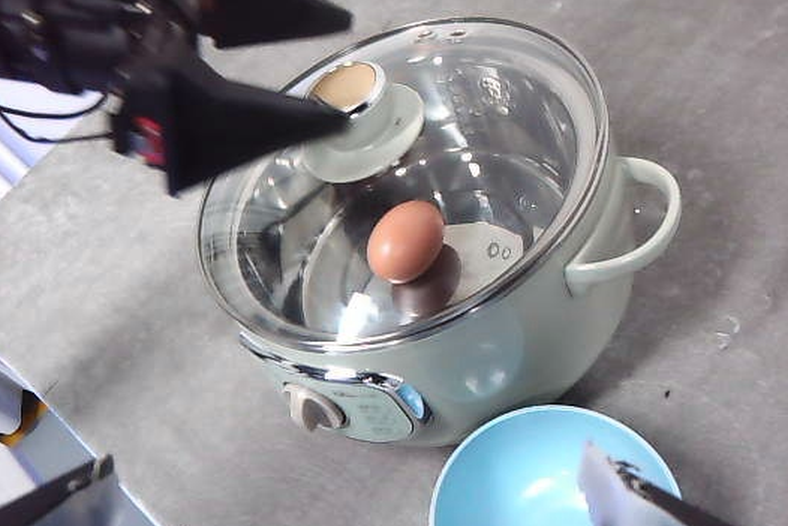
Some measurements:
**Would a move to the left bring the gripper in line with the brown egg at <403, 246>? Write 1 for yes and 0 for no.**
0

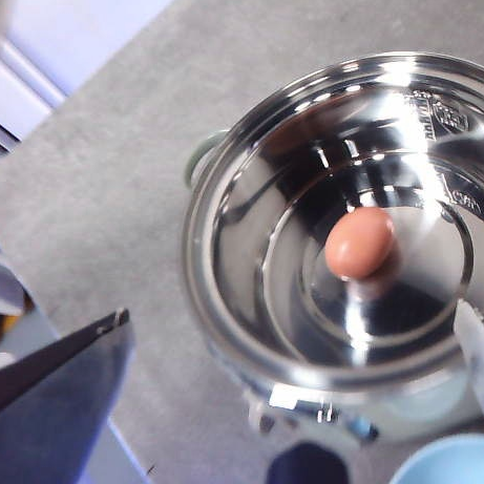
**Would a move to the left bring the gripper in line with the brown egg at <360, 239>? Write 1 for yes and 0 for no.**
0

